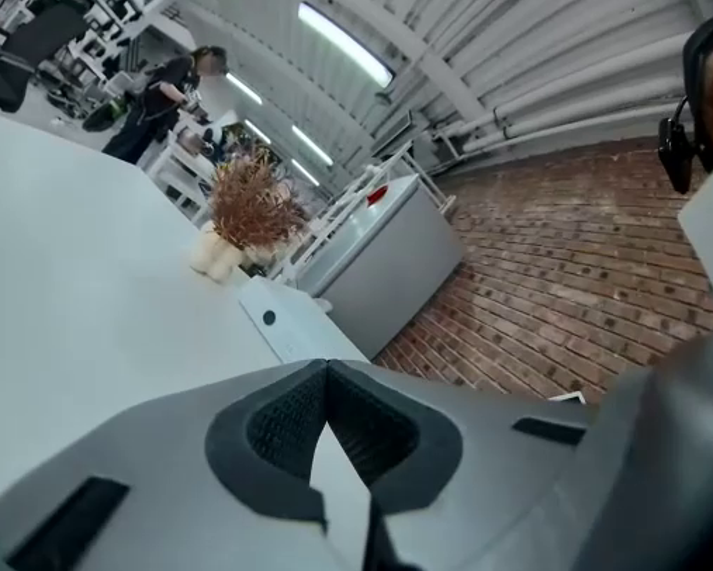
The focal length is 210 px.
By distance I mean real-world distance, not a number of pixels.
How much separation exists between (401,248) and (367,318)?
407 mm

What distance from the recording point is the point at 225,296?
35.3 centimetres

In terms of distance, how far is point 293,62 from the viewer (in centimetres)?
235.6

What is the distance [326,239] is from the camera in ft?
4.789

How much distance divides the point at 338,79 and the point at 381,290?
10.849 feet

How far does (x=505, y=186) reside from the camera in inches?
55.23

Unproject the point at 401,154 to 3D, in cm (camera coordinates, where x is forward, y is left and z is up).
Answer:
(149.5, -38.1, 101.8)

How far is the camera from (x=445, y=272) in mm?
1220

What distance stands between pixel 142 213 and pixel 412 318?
1.348 metres

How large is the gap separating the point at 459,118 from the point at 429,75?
64.4 centimetres

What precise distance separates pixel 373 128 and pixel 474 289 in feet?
10.529

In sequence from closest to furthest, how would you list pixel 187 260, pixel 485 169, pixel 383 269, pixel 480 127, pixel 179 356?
pixel 179 356
pixel 187 260
pixel 383 269
pixel 480 127
pixel 485 169

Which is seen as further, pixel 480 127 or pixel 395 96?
pixel 395 96

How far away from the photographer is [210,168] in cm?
135.1

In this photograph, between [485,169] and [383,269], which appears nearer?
[383,269]

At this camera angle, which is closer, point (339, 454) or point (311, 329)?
point (339, 454)

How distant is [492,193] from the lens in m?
1.481

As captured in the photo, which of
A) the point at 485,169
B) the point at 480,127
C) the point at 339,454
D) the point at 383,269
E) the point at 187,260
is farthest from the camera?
the point at 485,169

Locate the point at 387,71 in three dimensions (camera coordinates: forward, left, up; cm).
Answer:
(140.3, -36.4, 193.1)

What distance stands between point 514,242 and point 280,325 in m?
1.294

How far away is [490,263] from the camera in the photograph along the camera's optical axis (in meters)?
1.148

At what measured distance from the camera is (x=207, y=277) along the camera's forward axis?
1.122 ft

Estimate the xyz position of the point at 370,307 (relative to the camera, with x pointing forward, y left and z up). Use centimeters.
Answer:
(113.1, -7.4, -11.5)
